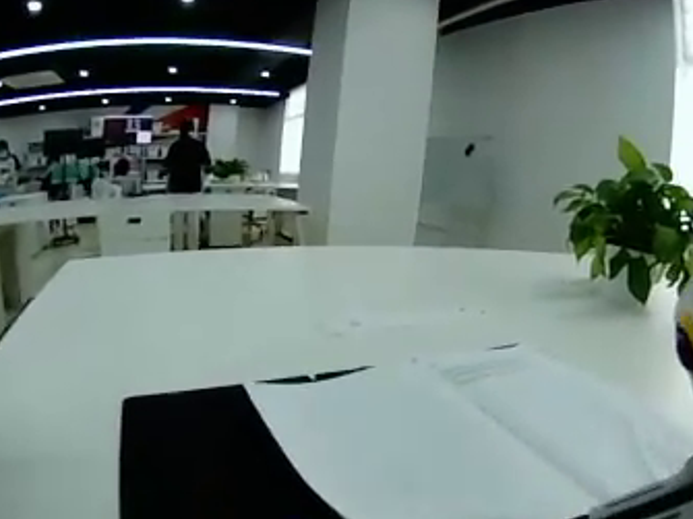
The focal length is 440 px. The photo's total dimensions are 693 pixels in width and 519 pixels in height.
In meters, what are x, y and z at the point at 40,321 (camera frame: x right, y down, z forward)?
(-0.444, 0.068, 0.512)

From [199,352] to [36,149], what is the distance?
6387 millimetres

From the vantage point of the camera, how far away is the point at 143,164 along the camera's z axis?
14.349 feet

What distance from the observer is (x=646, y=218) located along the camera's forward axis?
0.783m

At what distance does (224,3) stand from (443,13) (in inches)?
88.50

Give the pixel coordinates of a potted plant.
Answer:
(636, 218)

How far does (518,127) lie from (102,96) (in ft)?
19.893

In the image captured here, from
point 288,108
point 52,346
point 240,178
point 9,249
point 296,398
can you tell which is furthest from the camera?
point 288,108

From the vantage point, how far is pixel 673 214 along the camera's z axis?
75.6 cm

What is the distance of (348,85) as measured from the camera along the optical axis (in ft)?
9.184

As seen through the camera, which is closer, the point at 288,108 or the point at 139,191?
the point at 139,191

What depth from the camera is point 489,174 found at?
10.813 feet

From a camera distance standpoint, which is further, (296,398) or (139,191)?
(139,191)

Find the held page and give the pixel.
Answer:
(408, 445)

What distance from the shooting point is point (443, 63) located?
3975 millimetres

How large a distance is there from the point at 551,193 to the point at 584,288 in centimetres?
210.3

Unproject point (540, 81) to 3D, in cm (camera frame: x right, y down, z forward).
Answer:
(144.4, -142.7, 292.2)

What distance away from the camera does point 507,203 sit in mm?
3181

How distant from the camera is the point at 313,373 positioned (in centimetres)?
42.9
